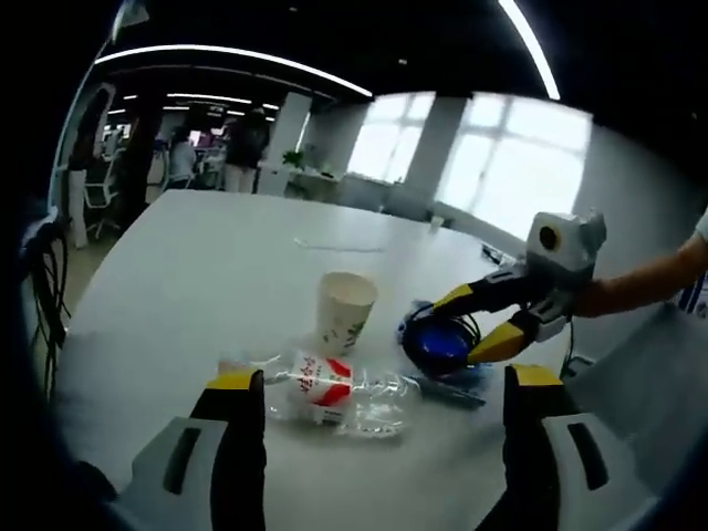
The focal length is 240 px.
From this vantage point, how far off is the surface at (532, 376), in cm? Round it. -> 8
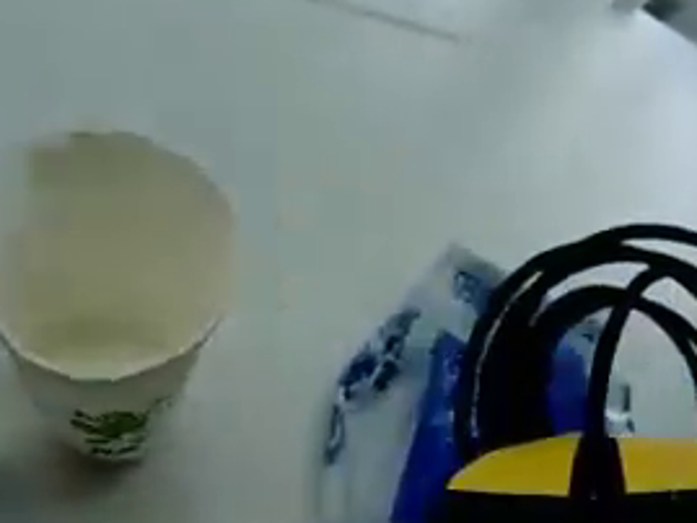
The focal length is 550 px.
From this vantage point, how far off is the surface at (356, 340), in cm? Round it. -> 24
